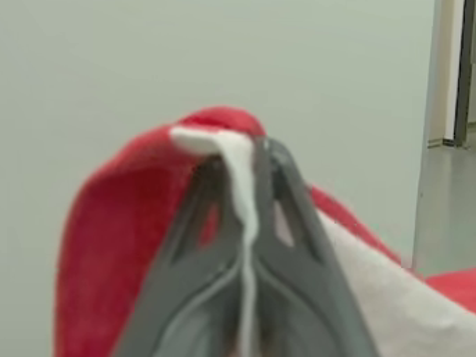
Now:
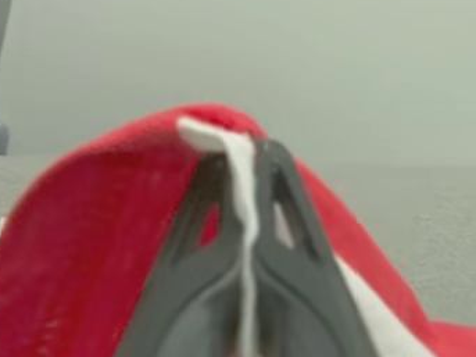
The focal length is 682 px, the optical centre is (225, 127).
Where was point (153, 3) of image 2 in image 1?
out of view
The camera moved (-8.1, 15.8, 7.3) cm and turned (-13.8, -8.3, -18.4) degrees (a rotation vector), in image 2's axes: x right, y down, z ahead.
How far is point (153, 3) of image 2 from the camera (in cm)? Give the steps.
Match in image 1: out of view, so can't triangulate
Depth ≈ 75.4 cm
